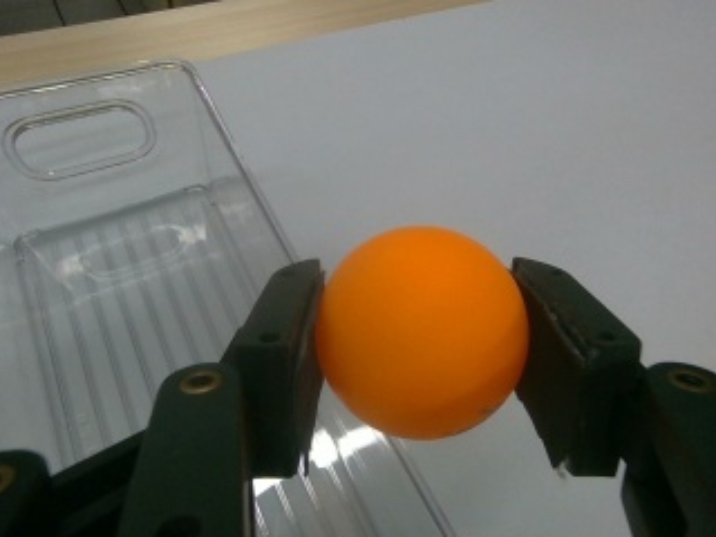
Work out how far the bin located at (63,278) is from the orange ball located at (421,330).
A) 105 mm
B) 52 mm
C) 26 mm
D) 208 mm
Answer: D
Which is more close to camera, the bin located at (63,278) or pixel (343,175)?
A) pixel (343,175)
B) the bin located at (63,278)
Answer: B
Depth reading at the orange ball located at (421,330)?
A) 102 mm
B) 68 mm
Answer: B
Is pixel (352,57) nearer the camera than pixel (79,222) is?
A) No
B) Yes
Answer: A
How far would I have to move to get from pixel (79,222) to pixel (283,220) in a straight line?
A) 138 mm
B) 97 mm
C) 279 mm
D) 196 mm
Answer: B
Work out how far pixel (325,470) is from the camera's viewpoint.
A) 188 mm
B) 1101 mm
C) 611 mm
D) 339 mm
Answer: A
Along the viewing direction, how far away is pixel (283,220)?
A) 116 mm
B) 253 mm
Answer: B
